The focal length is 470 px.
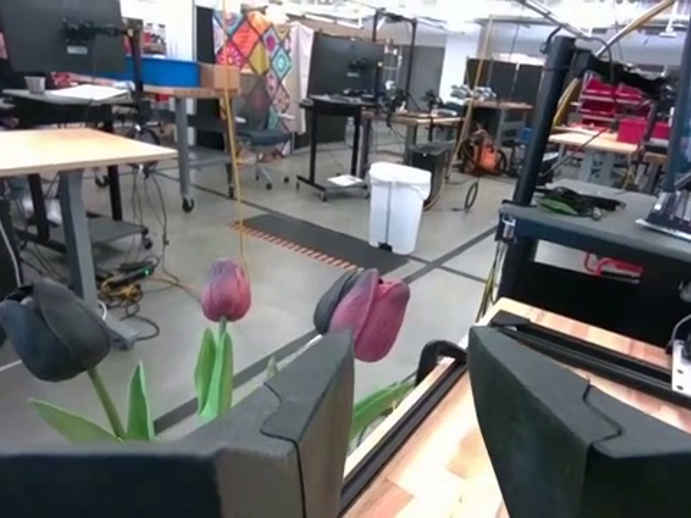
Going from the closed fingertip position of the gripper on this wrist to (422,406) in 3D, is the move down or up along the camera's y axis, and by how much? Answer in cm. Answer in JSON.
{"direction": "down", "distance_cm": 17.9}

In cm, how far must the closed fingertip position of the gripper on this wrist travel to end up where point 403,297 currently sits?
13.1

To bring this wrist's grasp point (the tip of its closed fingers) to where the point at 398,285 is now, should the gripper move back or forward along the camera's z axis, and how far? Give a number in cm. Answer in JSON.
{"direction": "forward", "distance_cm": 13.0}

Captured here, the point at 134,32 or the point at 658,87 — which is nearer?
the point at 658,87

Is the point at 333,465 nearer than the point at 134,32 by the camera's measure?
Yes

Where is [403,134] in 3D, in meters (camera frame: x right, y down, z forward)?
(0.726, -1.534, 5.734)

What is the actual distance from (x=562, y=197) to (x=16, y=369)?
221.1 centimetres

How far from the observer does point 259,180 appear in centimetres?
519.5

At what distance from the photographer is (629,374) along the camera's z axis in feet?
2.341

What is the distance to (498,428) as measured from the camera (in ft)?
0.279

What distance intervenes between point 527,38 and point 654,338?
5.555 metres

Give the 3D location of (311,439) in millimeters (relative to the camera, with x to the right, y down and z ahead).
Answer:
(-4, 25, 63)

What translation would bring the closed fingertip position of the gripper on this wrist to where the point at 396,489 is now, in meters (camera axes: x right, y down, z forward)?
(0.041, 0.235, 0.400)

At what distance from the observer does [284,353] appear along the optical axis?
2.248 meters

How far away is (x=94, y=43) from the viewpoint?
281.5 cm

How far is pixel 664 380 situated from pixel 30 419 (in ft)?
6.573

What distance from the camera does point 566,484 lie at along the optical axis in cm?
6.2

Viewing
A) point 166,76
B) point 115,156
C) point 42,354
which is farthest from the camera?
point 166,76

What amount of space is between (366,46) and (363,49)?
0.039 m

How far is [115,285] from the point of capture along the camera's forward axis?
8.845ft

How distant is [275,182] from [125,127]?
2258mm

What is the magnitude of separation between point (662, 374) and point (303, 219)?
3.543 m

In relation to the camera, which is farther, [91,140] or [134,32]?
[134,32]

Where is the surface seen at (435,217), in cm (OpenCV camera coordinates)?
(87.3, -39.5, 446.7)

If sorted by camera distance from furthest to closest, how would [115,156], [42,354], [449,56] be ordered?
[449,56] → [115,156] → [42,354]

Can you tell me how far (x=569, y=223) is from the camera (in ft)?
3.437

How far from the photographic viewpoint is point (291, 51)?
18.825 ft
